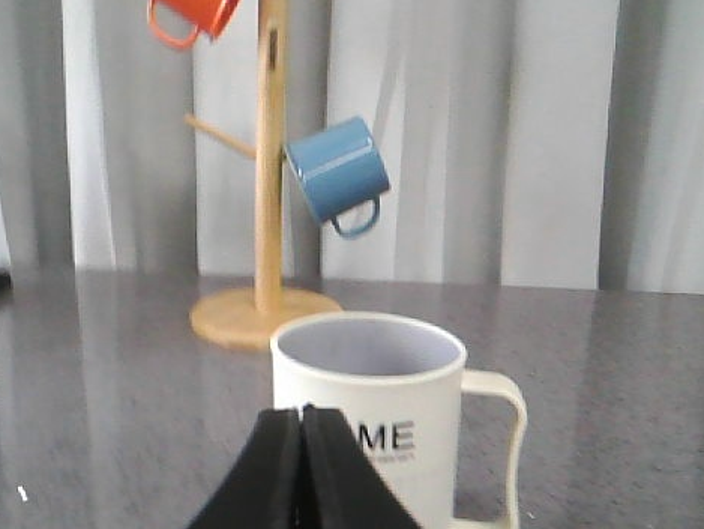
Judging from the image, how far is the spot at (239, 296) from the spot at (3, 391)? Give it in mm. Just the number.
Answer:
231
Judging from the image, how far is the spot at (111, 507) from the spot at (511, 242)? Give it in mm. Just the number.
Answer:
512
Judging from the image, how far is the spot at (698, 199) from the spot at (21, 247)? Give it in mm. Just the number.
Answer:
695
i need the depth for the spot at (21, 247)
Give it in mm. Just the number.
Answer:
794
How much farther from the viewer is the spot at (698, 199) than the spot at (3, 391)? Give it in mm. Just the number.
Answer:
262
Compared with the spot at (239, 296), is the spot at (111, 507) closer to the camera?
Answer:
yep
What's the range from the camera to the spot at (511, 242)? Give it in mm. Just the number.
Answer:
765
